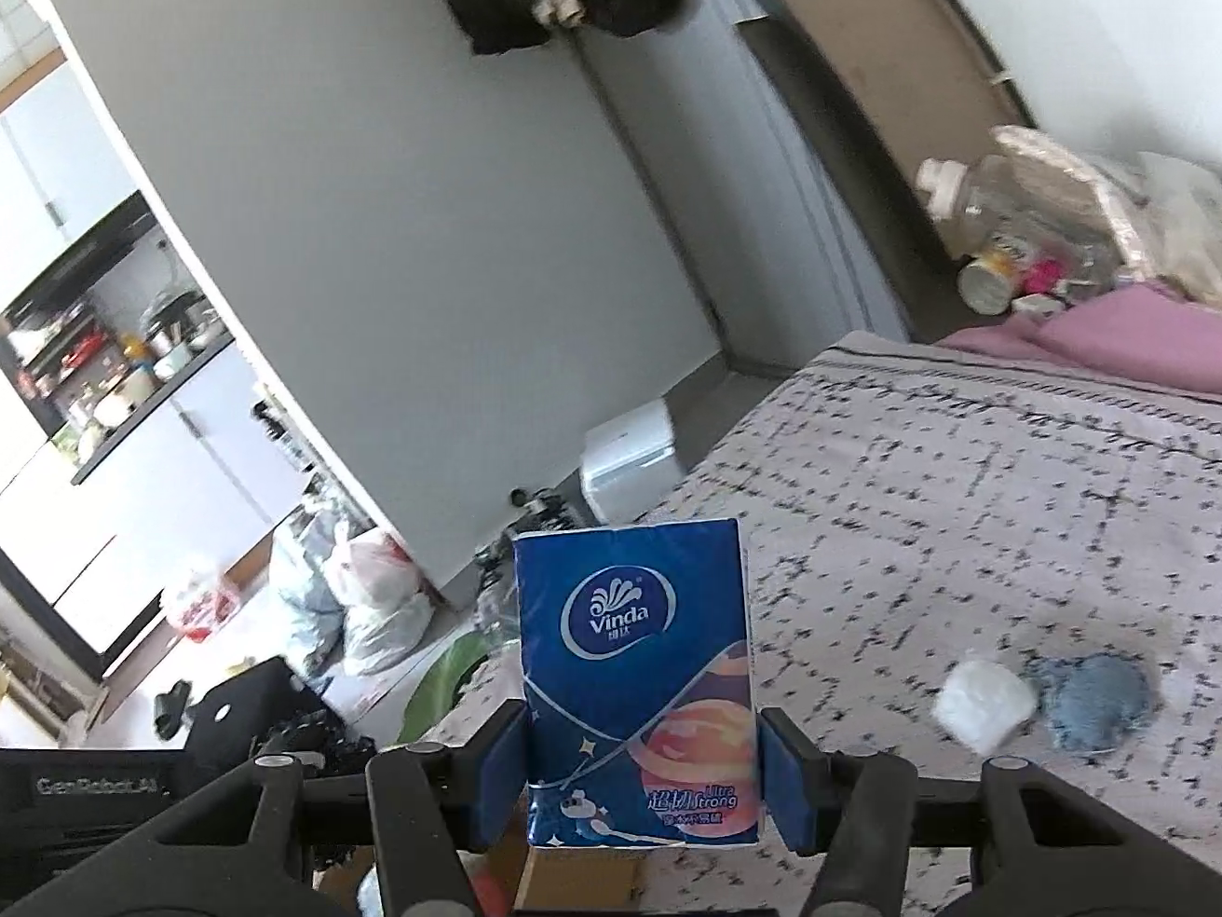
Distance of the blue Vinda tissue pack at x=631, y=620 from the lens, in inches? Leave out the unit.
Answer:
5.1
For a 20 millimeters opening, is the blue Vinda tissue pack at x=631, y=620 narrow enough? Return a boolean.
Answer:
false
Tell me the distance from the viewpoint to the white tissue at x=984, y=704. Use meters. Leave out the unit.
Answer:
0.303
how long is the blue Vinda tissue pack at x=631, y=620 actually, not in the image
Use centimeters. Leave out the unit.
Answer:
6.1
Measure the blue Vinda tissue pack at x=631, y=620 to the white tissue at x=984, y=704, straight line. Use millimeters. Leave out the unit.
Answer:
247
